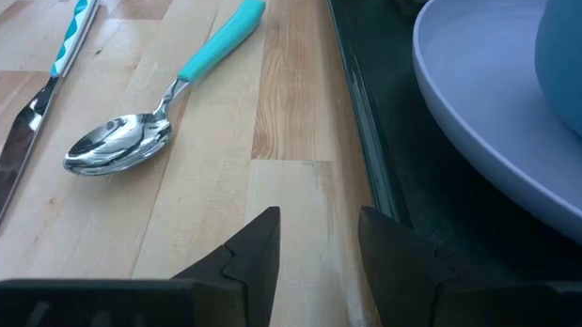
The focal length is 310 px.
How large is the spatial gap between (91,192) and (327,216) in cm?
11.7

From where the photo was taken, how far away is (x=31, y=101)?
7.35 inches

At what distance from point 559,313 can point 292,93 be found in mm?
181

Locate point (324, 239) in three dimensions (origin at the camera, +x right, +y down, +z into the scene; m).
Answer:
(0.015, 0.034, 0.138)

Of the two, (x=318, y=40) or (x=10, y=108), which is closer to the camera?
(x=10, y=108)

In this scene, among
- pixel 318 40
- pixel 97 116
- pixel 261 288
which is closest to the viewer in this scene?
pixel 261 288

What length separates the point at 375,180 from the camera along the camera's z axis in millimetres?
149

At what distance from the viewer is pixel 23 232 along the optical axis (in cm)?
13.5

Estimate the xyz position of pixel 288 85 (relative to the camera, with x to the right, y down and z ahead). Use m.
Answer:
(-0.002, -0.053, 0.208)

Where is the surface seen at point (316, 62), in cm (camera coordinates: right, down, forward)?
(1.9, -7.4, 22.6)

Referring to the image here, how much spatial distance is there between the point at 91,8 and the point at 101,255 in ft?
0.721

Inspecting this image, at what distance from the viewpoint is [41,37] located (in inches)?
9.25

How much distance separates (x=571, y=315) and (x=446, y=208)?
0.393 feet

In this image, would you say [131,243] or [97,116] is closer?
[131,243]

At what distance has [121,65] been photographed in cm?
21.6

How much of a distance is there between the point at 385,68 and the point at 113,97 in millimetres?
187

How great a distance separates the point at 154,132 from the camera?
6.28 inches

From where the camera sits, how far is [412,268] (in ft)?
0.222

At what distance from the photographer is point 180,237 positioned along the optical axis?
13.7cm

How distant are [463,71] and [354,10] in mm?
115

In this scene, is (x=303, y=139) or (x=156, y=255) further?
(x=303, y=139)

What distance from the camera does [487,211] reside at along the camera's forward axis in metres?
0.147

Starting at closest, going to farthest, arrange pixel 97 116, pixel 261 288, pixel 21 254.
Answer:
pixel 261 288
pixel 21 254
pixel 97 116
